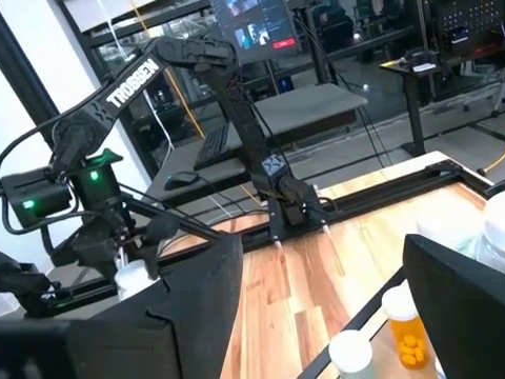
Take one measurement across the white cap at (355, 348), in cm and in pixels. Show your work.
Real span ≈ 2.7 cm
Opposite edges: (332, 360), (369, 342)
Span in the image = √((369 − 332)² + (360 − 342)²) = 41 px
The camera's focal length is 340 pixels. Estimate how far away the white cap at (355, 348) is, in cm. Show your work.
Depth = focal length × real span / span in the image = 340 × 2.7 / 41 = 22.4 cm
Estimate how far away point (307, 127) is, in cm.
106.1
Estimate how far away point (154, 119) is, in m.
3.609
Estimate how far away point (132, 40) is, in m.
3.351
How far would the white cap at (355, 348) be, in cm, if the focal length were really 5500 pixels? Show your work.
Depth = focal length × real span / span in the image = 5500 × 2.7 / 41 = 362.2 cm
